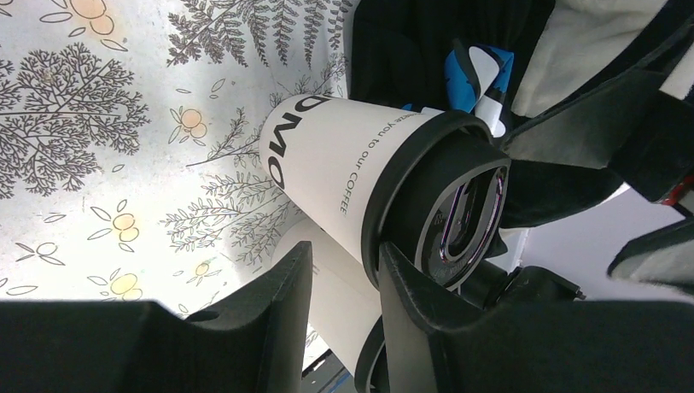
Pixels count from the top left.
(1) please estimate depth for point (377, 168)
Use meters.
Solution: 0.145 meters
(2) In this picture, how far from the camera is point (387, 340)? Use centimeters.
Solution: 11.3 centimeters
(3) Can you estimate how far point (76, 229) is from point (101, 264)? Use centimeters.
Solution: 2.3 centimeters
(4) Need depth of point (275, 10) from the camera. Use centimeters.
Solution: 19.5 centimeters
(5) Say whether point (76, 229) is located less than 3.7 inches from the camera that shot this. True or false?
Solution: False
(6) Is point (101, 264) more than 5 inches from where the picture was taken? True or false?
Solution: True
